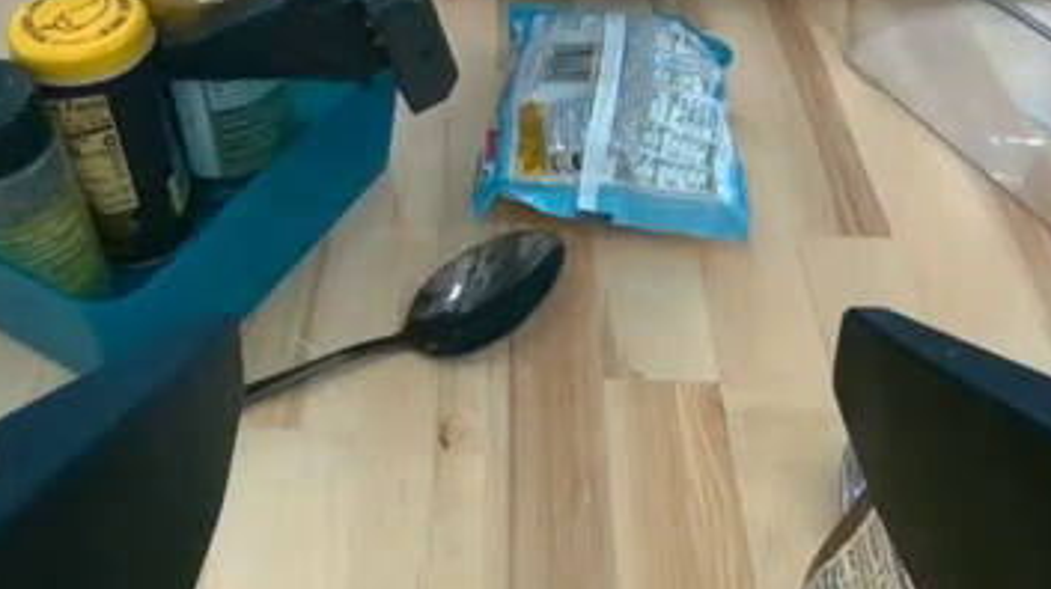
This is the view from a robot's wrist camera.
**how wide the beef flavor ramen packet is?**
10.0 cm.

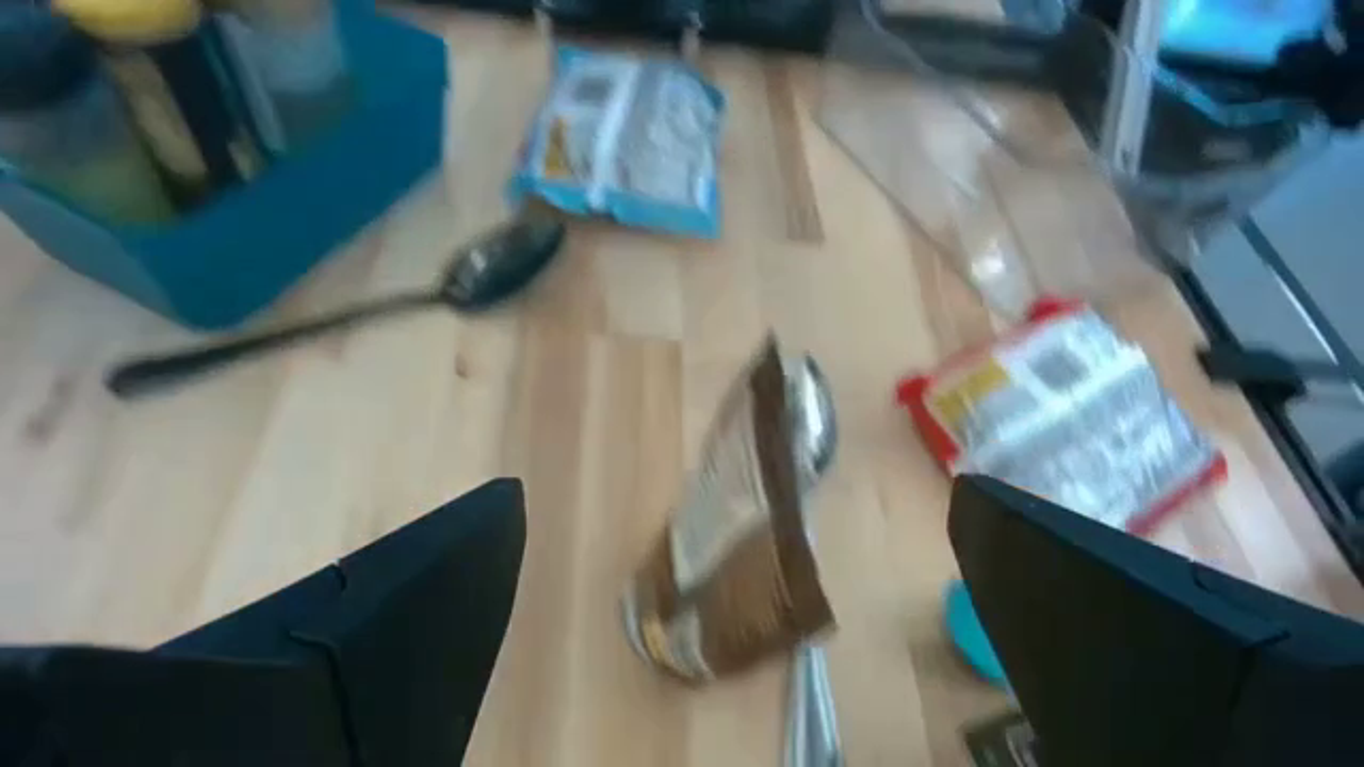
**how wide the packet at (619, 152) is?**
10.2 cm.

